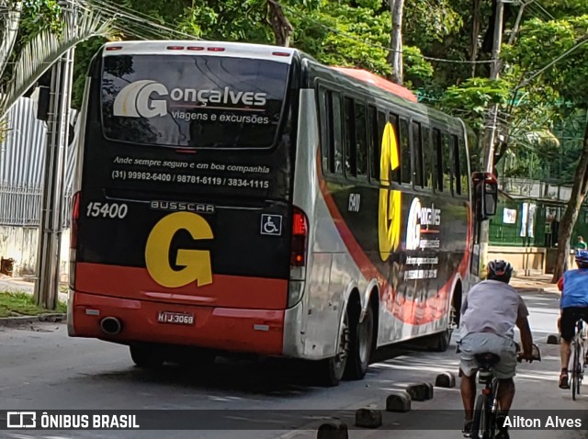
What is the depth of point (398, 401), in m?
11.52
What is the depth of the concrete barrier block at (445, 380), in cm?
1400.0
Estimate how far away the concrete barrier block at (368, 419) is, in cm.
1046.9
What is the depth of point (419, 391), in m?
12.60
